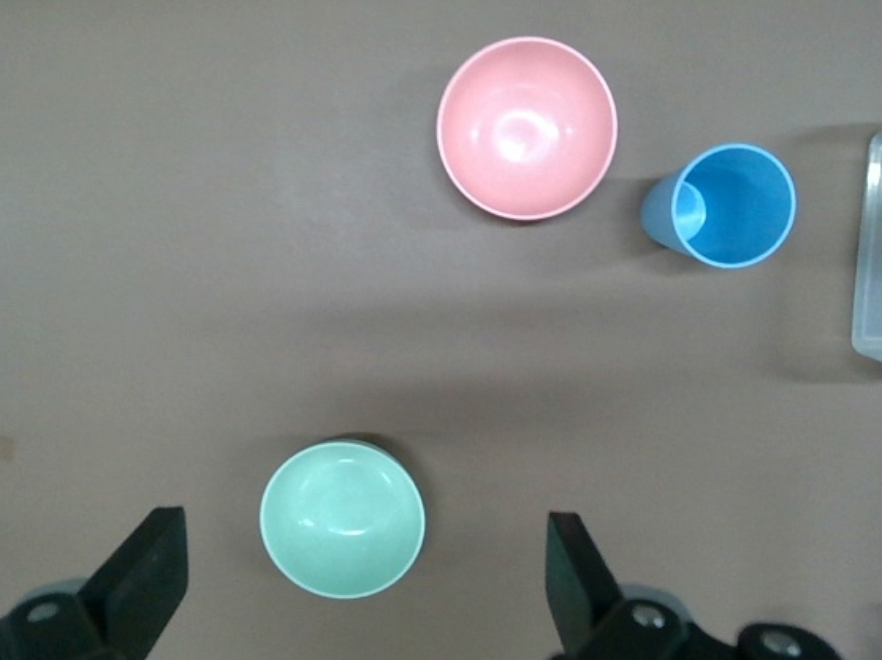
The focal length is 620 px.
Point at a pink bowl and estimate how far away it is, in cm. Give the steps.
Position in the image: (526, 117)
Edges: (463, 192), (591, 63)
Apparent size = √((591 − 463)² + (192 − 63)²) = 182 px
True size ≈ 13.4 cm
Distance from the camera = focal length × true size ÷ apparent size = 620 × 13.4 ÷ 182 = 45.6 cm
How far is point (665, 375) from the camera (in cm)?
53.0
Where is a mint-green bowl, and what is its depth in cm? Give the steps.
Position in the image: (342, 516)
Edges: (285, 462), (400, 577)
Apparent size = √((400 − 285)² + (577 − 462)²) = 163 px
True size ≈ 13.4 cm
Distance from the camera = focal length × true size ÷ apparent size = 620 × 13.4 ÷ 163 = 51.0 cm
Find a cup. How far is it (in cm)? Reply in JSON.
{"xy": [722, 211], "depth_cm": 48.4}
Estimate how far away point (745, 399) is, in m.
0.530
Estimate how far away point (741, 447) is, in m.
0.535
